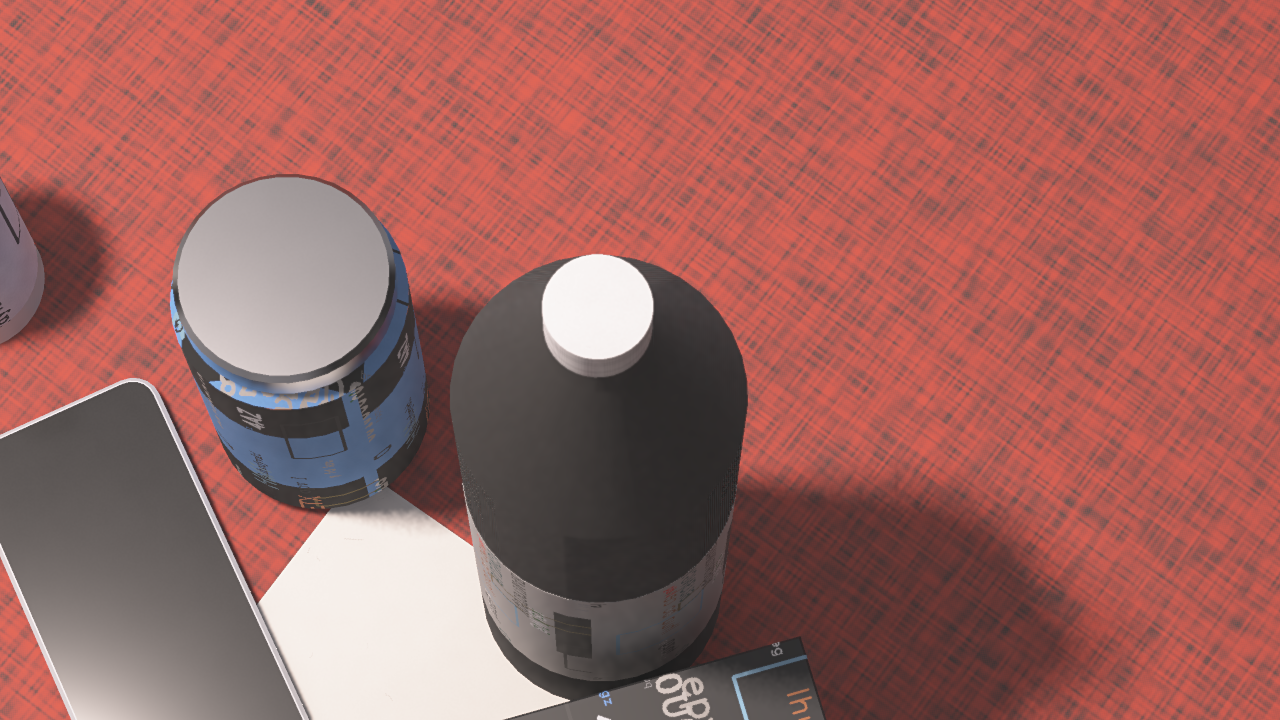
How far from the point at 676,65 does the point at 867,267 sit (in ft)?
0.362

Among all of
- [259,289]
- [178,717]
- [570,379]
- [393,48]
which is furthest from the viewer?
[393,48]

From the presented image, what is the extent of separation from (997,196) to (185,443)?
0.322 meters

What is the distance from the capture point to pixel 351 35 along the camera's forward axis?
3.902ft

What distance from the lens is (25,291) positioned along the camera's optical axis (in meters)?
1.132

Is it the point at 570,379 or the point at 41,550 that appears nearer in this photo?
the point at 570,379

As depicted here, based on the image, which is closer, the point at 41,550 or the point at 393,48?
the point at 41,550

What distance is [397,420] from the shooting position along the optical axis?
1.073m

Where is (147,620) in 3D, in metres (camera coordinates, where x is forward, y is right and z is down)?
(1.106, -0.179, 0.094)

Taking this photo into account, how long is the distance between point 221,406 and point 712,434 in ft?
0.723

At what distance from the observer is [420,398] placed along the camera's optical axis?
1097mm

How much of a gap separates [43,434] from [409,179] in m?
0.169

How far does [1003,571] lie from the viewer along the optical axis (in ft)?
3.687

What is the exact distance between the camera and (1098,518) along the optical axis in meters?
1.130

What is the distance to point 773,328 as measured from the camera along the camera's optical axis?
3.782 ft

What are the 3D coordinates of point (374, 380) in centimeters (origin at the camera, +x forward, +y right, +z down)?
(101.6, -8.8, 0.7)

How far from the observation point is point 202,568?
1112 millimetres
